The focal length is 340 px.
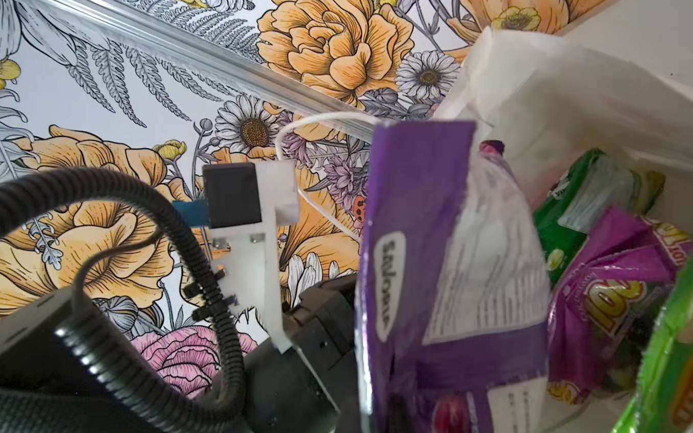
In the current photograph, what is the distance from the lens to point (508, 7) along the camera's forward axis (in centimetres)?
45.5

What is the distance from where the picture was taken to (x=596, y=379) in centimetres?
23.4

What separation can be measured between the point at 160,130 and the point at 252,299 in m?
0.52

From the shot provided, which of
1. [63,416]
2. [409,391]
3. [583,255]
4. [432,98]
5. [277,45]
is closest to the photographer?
[409,391]

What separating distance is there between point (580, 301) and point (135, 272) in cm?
57.7

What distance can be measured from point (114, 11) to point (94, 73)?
0.10m

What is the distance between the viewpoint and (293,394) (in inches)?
6.39

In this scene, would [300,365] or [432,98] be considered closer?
[300,365]

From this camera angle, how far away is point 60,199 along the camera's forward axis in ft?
0.34

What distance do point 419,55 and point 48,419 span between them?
59.2 centimetres

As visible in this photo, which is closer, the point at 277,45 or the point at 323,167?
the point at 277,45

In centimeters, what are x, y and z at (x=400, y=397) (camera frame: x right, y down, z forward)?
(1.4, 4.2, 8.3)

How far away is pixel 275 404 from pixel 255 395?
1.0cm

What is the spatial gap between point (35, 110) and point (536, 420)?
68.3 cm

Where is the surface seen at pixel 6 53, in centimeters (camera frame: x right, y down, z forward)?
(-46.9, -21.3, 52.5)

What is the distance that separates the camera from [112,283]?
53.2 centimetres

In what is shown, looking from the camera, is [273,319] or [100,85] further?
[100,85]

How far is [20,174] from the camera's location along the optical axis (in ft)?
1.67

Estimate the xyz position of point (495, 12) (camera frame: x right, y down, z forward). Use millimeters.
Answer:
(209, -266, 466)

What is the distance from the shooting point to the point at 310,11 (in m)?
0.53

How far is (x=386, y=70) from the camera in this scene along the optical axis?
2.034 feet

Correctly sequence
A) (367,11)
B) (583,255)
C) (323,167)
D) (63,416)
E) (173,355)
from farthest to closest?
(323,167) → (173,355) → (367,11) → (583,255) → (63,416)

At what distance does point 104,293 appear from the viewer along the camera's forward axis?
52.4 centimetres
